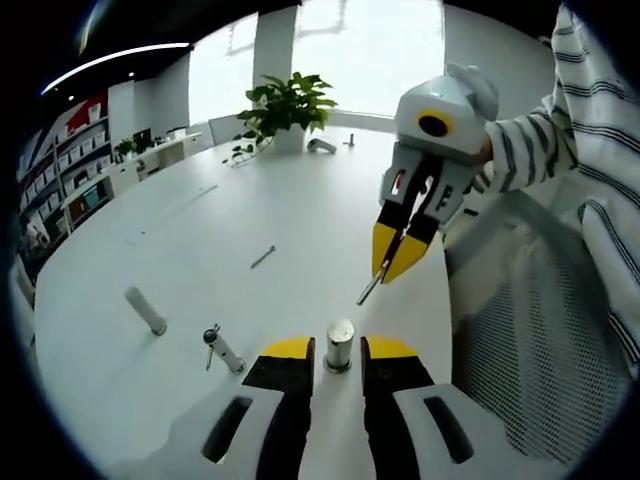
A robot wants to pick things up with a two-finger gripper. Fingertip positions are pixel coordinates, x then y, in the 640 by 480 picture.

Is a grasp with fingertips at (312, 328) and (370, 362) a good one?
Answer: Yes

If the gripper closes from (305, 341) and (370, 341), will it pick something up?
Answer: Yes

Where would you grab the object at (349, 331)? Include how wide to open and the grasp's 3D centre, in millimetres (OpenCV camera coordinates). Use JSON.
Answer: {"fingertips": [[311, 345], [365, 346]], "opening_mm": 44, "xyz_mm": [3, 82, 157]}

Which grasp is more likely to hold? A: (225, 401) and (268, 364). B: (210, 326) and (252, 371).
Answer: B

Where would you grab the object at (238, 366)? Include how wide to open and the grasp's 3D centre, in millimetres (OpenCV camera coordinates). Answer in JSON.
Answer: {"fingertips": [[201, 351], [247, 361]], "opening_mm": 45, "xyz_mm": [-92, 93, 140]}

